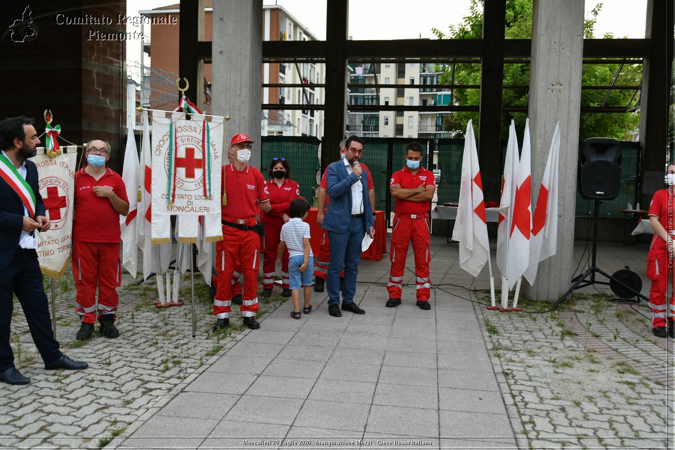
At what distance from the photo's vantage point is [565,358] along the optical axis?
5363mm

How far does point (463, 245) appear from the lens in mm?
7566

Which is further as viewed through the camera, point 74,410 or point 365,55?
point 365,55

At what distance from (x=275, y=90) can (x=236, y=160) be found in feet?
172

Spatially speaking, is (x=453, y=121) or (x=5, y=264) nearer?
(x=5, y=264)

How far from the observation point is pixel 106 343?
5.63 m

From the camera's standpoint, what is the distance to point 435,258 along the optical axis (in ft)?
40.3

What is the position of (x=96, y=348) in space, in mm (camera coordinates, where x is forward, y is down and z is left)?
(5438, 1162, 2267)

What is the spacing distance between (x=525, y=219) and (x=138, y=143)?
11.6 metres

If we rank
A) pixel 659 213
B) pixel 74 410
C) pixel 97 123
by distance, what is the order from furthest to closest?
pixel 97 123
pixel 659 213
pixel 74 410

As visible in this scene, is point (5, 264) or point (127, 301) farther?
point (127, 301)

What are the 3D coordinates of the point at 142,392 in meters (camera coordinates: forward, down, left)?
(4.35, 1.26, 1.47)

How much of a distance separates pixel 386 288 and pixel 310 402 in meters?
4.33

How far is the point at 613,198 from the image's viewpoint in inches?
286

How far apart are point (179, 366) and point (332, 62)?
42.2ft

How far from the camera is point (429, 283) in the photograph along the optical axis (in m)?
7.45

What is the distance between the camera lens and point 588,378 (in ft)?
15.8

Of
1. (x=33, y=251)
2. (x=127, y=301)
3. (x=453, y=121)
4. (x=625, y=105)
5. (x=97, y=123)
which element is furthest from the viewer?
(x=453, y=121)

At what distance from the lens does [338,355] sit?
5312 millimetres

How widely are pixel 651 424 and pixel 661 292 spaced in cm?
279

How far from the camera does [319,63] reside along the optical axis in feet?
58.5

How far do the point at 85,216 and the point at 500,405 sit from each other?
13.8 feet

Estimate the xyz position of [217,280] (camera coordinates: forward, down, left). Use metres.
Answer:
(6.24, 0.60, 1.29)
